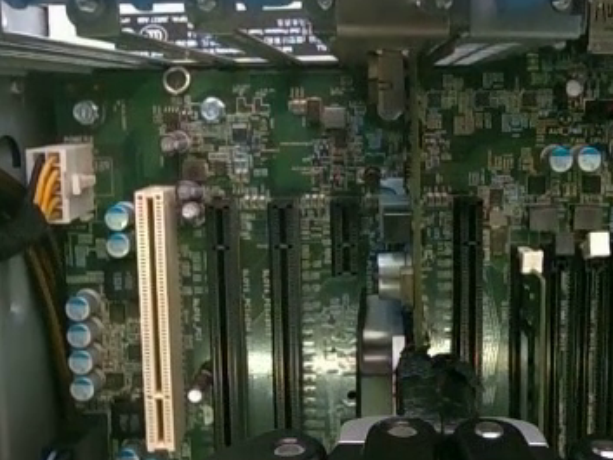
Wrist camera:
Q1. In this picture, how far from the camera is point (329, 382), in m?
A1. Approx. 0.242 m

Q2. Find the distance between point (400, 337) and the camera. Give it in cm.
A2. Approx. 16.8 cm

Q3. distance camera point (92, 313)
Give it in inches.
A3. Approx. 9.5 in

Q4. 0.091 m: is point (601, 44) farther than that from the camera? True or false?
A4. True

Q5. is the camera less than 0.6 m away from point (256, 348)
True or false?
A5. True

